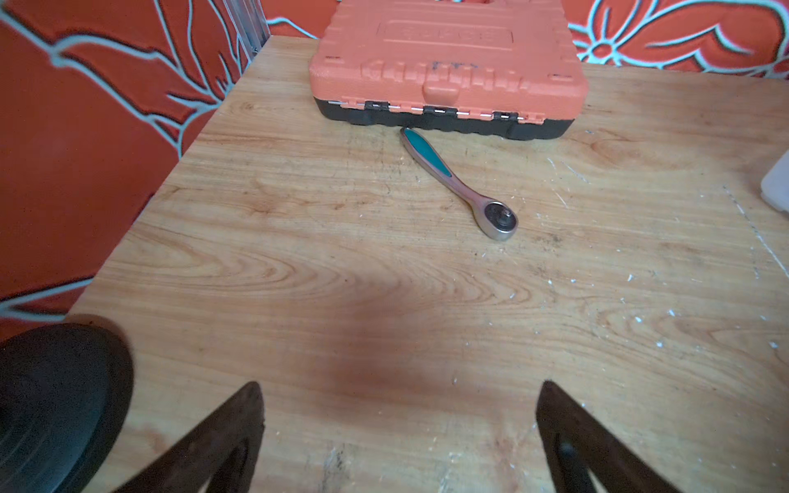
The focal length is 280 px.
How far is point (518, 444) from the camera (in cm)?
16.6
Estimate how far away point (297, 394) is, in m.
0.181
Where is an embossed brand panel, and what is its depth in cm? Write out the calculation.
Pixel: (444, 33)
Edges: (382, 30), (512, 38)
Size in pixels = sqrt((512 - 382)^2 + (38 - 30)^2) = 130 px
Physical size ≈ 13.6 cm
Depth = focal length * physical size / size in pixels = 280 * 13.6 / 130 = 29.3 cm
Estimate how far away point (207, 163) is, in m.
0.284
